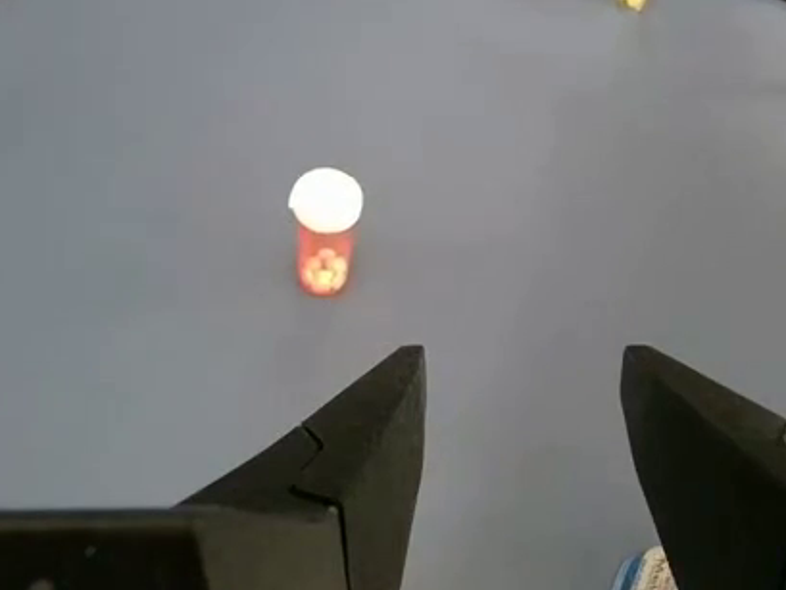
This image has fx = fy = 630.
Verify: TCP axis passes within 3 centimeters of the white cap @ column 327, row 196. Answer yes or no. no
